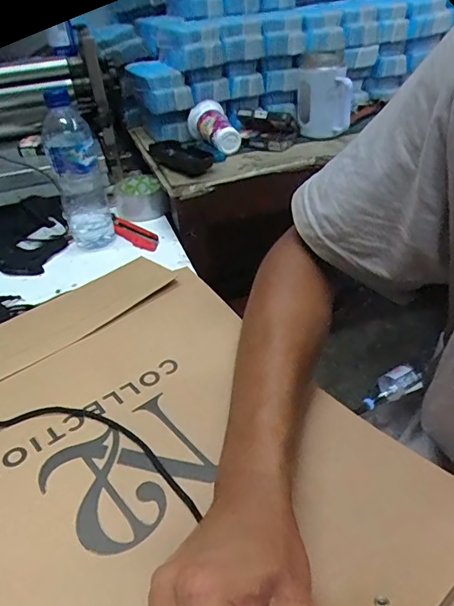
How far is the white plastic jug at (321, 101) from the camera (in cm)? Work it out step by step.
Opposite edges: (324, 52), (324, 139)
Real size ≈ 14.5 cm
Apparent size = 139 - 52 = 87 px
Focal length ≈ 470 px
Distance from the camera = focal length * real size / apparent size = 470 * 14.5 / 87 = 78.3 cm
